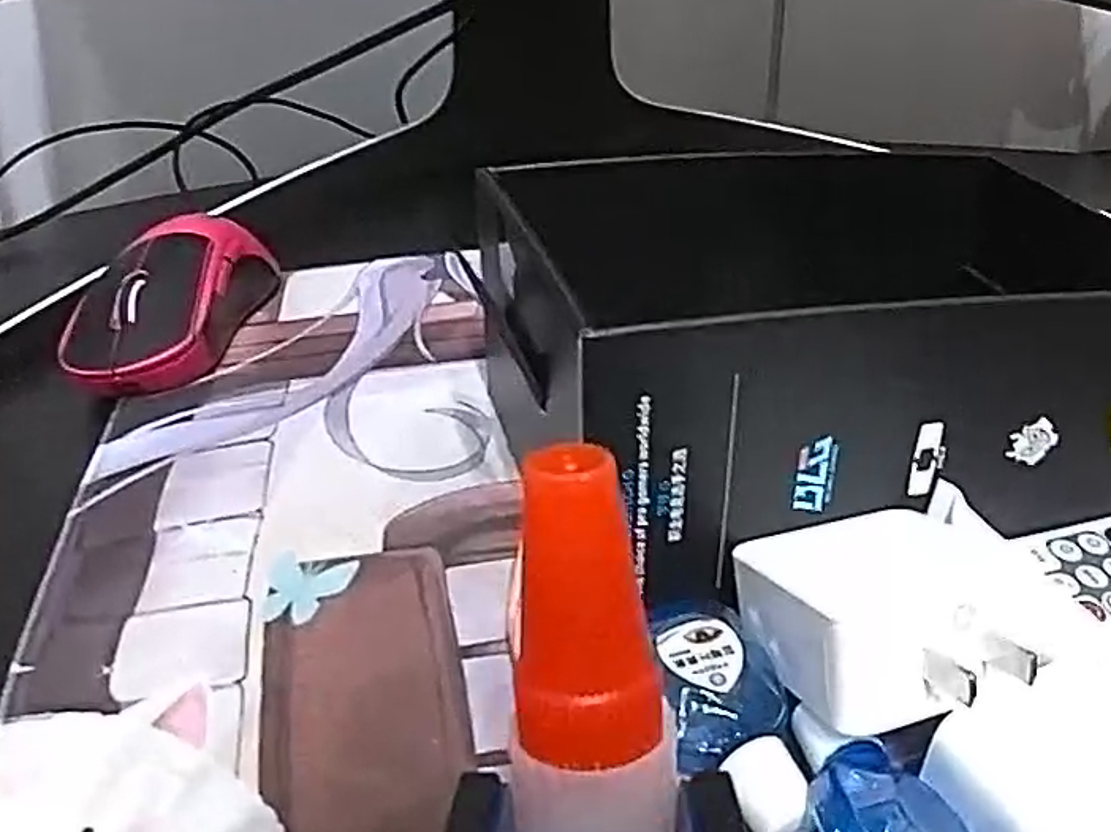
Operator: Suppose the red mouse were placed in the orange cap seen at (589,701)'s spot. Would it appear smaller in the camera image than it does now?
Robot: no
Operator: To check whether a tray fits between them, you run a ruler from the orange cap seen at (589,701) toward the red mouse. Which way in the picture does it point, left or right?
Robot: left
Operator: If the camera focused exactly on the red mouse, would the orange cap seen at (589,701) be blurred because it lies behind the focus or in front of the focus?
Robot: in front of the focus
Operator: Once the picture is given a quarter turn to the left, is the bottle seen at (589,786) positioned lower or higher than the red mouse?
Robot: higher
